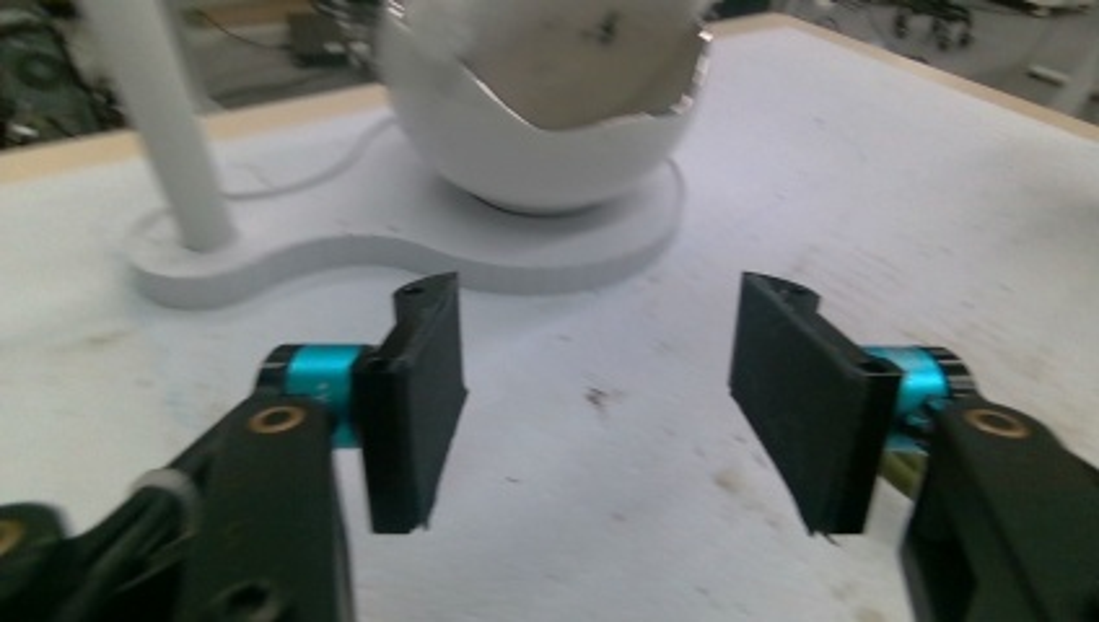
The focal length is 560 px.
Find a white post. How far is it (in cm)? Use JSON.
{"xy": [130, 29], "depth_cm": 16.8}
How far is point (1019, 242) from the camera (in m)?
0.311
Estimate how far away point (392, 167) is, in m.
0.277
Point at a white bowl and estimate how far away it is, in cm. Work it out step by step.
Position in the image: (563, 151)
Endpoints: (393, 103), (688, 120)
Size in the image = sqrt((688 - 393)**2 + (120 - 103)**2) = 295 px
Real size ~ 11.7 cm
Distance from the camera = focal length * real size / size in the image = 560 * 11.7 / 295 = 22.2 cm
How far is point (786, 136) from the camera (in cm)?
38.0
